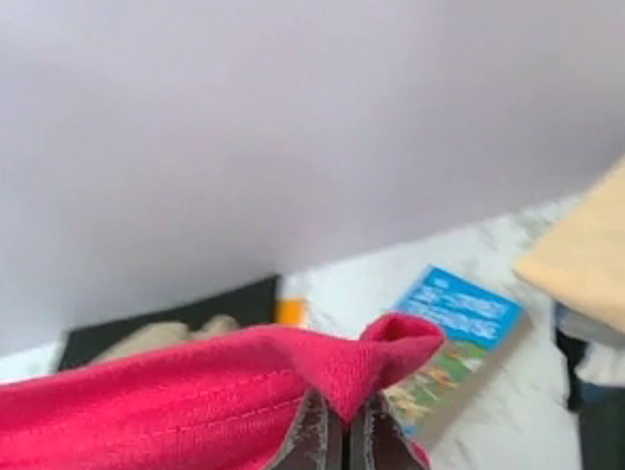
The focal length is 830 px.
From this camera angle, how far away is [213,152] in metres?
0.847

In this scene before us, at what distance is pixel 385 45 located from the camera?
2.437 feet

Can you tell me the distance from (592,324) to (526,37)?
0.847 ft

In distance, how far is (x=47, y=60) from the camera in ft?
2.574

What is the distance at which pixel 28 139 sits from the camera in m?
0.855

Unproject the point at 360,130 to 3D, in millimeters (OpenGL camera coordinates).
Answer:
(47, 100, -814)

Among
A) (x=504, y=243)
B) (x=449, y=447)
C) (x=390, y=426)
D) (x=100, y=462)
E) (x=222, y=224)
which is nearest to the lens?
(x=390, y=426)

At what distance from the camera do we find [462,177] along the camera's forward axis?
0.847 meters

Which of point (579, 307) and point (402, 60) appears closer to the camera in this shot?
point (579, 307)

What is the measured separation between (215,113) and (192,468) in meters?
0.668

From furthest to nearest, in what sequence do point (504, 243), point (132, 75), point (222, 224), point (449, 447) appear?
1. point (222, 224)
2. point (504, 243)
3. point (132, 75)
4. point (449, 447)

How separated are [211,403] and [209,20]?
2.010ft

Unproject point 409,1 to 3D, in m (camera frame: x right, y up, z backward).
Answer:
(0.082, 0.196, -0.710)

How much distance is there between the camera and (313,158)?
2.769ft

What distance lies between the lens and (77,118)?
0.830 m

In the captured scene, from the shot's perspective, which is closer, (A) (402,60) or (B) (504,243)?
(A) (402,60)

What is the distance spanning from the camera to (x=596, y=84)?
29.58 inches

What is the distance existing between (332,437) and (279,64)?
675 millimetres

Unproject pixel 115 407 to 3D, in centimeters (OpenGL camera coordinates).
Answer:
(-4.3, -3.8, -18.1)

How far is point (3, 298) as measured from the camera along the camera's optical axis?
1048mm

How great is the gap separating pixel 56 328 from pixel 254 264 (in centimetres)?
30.1

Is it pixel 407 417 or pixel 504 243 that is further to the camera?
pixel 504 243

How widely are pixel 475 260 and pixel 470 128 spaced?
0.140 meters
